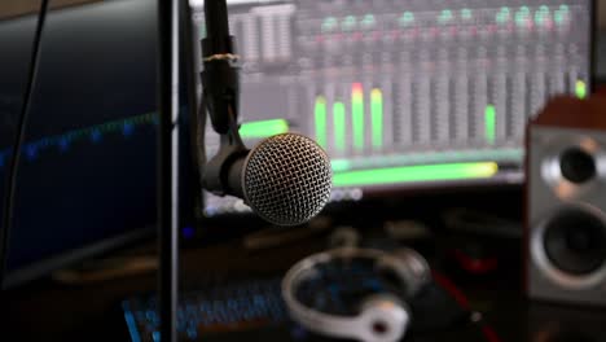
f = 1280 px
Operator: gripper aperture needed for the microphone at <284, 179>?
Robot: 6.0 cm, roughly.
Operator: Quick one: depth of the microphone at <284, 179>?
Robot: The depth is 84.0 cm.
